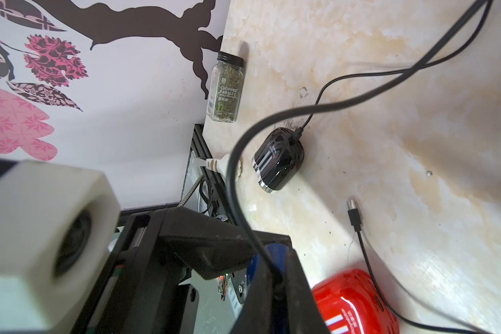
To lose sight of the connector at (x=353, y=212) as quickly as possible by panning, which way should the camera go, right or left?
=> left
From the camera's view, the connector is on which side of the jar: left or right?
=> right
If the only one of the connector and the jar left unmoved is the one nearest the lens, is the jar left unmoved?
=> no
